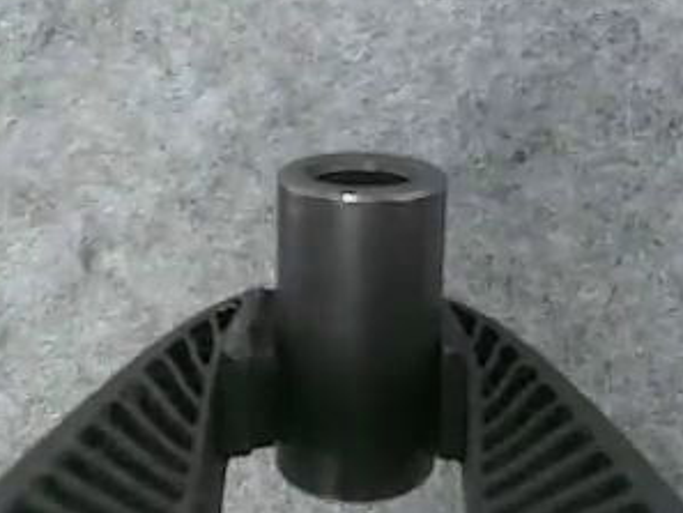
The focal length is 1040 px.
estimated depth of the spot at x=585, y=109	24 cm
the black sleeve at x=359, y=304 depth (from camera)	12 cm
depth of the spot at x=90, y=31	28 cm
